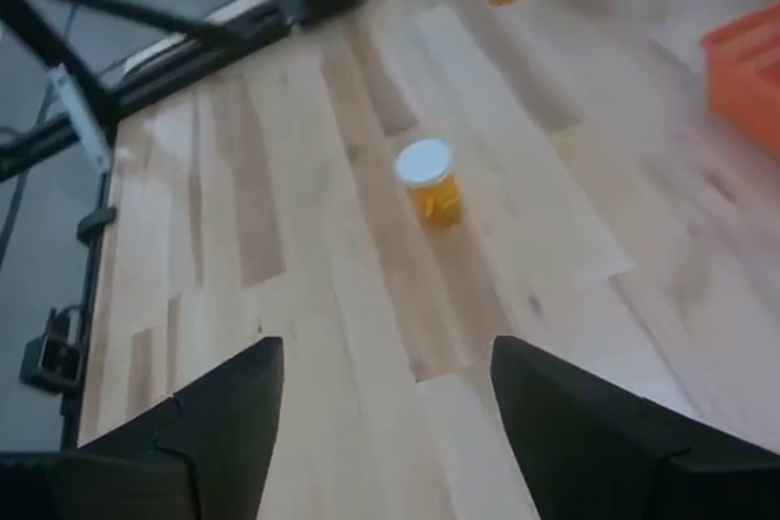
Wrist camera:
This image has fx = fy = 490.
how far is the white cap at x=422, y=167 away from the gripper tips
approx. 29.5cm

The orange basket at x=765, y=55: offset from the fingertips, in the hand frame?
right 31.1cm, up 7.9cm and forward 30.9cm

